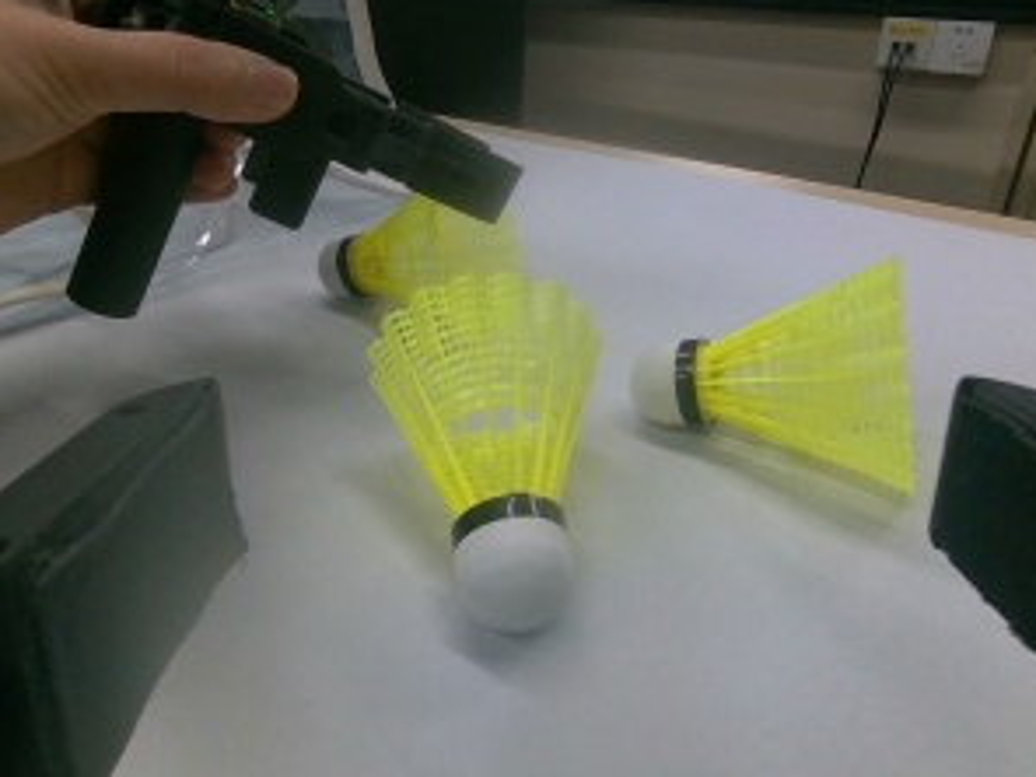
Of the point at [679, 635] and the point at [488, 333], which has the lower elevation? The point at [679, 635]
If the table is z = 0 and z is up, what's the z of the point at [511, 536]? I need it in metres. 0.026 metres
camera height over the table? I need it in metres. 0.139 metres
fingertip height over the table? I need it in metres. 0.078 metres
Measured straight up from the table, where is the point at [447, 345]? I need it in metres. 0.047 metres
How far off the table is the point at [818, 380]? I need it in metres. 0.035 metres
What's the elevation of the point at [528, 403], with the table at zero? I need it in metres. 0.037 metres
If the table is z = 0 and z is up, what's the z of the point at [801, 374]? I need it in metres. 0.035 metres
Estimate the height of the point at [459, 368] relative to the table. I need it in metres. 0.042 metres
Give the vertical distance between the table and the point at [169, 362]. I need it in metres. 0.000 metres
